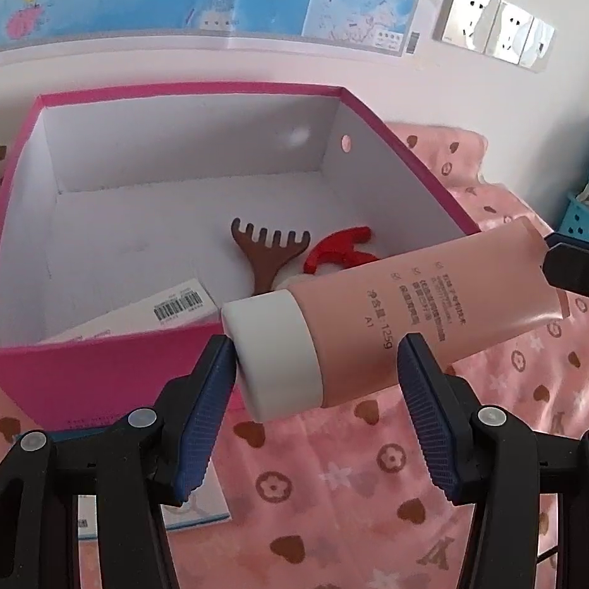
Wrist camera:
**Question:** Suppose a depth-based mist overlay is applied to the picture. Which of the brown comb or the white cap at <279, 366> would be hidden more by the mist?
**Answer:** the brown comb

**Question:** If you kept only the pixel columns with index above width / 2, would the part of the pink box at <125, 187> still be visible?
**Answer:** no

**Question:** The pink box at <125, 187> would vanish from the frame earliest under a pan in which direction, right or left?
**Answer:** right

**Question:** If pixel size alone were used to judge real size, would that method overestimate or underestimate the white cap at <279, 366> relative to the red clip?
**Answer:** overestimate

